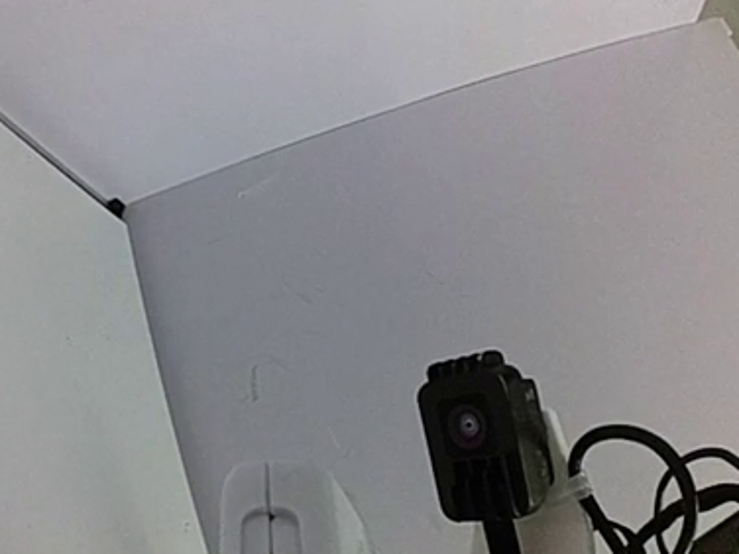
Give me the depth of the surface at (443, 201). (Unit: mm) Approximately 885 mm.
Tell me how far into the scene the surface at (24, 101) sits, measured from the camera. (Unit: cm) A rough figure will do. Approximately 63 cm.
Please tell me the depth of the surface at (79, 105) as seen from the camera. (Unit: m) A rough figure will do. Approximately 0.68 m.
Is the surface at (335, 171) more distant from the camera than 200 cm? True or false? False.
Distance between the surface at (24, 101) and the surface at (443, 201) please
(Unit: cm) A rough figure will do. Approximately 53 cm.
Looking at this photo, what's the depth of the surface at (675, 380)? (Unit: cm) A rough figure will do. Approximately 80 cm.
